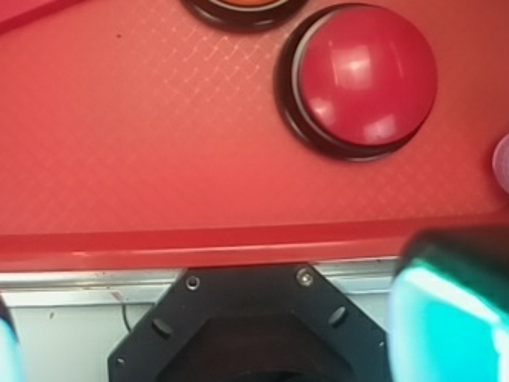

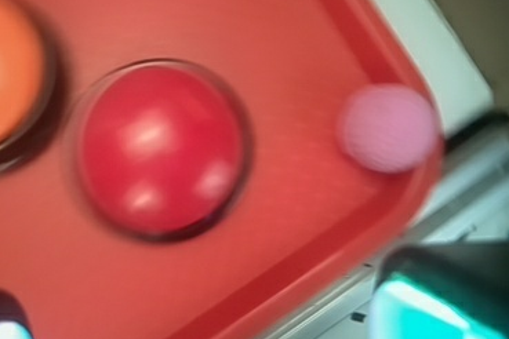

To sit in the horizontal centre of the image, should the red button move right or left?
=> right
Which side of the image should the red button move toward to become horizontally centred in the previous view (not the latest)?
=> left
